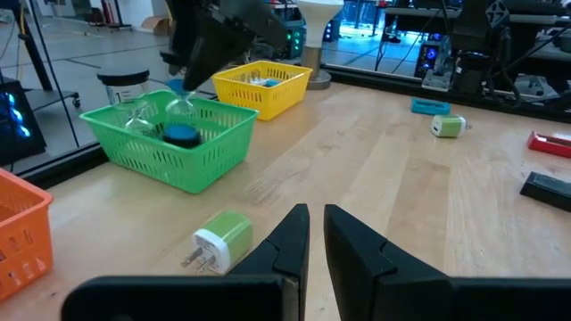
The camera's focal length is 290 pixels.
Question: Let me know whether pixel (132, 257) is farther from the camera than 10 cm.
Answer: yes

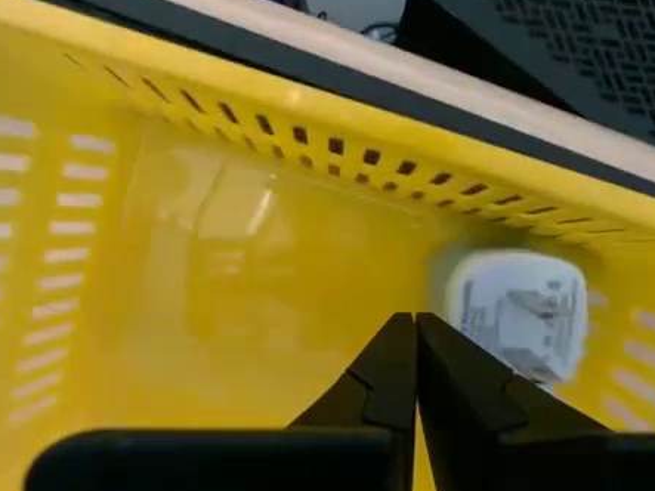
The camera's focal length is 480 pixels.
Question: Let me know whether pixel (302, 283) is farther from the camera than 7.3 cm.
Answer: yes

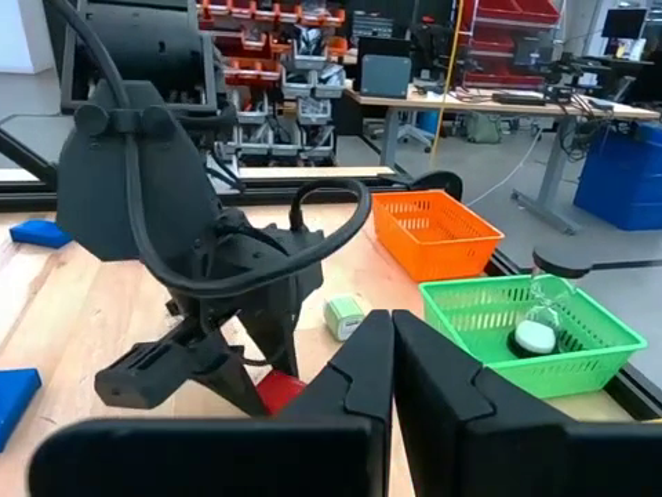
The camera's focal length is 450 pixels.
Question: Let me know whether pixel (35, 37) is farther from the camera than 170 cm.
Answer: yes

